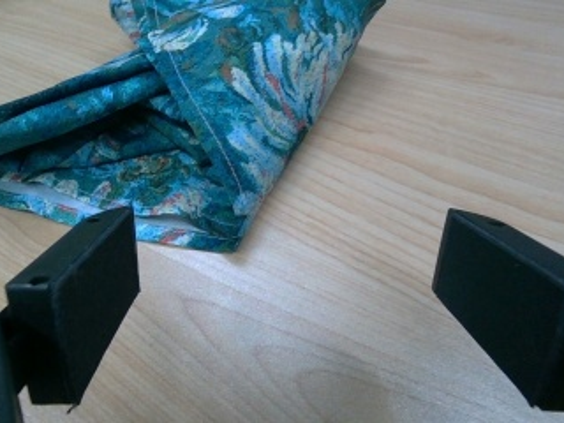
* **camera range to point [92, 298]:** 7cm
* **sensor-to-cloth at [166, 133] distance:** 18cm
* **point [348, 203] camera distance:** 17cm
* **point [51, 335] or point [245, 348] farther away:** point [245, 348]
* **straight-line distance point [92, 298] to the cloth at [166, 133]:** 13cm
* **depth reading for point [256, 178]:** 15cm
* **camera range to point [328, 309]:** 13cm
